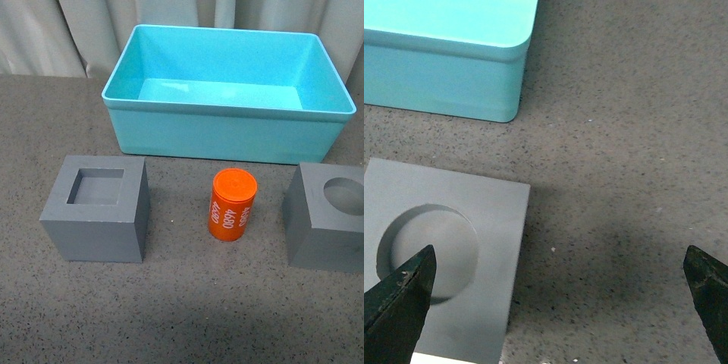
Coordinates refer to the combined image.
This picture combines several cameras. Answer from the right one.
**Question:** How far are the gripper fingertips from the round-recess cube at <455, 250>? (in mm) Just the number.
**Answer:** 76

